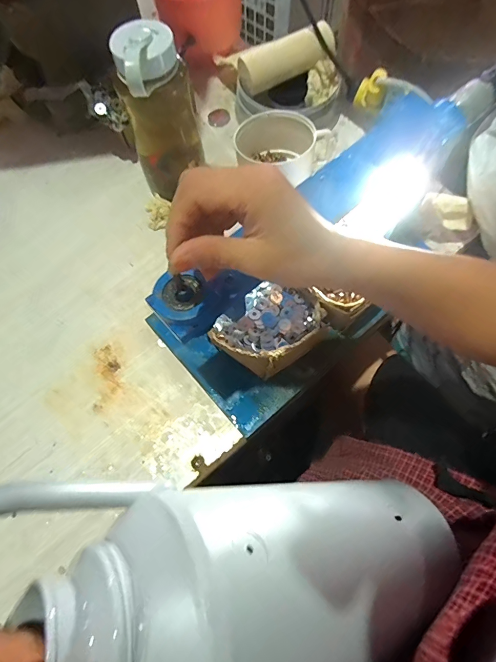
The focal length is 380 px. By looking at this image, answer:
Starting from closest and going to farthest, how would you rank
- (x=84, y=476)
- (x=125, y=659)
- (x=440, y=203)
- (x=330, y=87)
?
(x=125, y=659) → (x=84, y=476) → (x=440, y=203) → (x=330, y=87)

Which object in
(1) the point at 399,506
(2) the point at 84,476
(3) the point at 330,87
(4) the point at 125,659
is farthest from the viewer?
(3) the point at 330,87

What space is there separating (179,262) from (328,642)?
26.4 cm

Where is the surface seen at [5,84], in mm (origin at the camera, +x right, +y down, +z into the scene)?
(-416, -422, 654)

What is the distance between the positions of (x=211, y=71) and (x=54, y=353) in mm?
553

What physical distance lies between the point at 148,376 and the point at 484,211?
1.512ft

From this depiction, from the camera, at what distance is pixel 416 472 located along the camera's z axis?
0.526 metres

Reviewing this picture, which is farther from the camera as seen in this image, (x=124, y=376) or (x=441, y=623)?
(x=124, y=376)

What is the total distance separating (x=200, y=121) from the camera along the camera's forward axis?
0.643 m

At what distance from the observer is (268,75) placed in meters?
0.573

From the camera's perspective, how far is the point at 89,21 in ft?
1.760

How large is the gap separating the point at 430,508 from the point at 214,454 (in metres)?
0.231

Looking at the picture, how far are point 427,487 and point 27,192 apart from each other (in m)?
0.742

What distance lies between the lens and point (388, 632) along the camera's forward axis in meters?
0.277

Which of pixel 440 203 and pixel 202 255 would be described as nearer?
pixel 202 255

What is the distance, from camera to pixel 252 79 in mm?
575

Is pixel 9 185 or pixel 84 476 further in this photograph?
pixel 9 185

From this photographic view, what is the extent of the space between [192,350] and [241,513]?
0.247 meters

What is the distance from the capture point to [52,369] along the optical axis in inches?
19.32

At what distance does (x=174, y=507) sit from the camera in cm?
24.8

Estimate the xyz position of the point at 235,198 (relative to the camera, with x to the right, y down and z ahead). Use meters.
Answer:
(-0.008, -0.079, 0.228)

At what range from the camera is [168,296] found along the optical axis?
0.306m

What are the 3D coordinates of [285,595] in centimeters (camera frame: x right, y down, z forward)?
(2.3, 16.3, 23.1)
